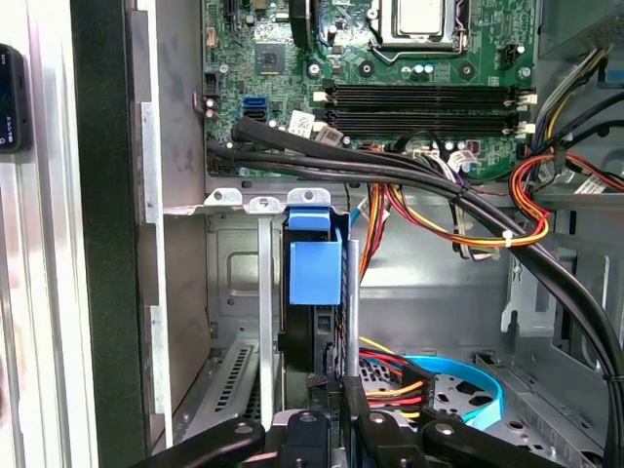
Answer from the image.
Find the depth of point column 284, row 148.
22.7 centimeters
Estimate how far from the lens point column 302, row 274 is.
15.8 centimeters
I want to know how far point column 400, row 101 is from the camera.
28.6 centimeters
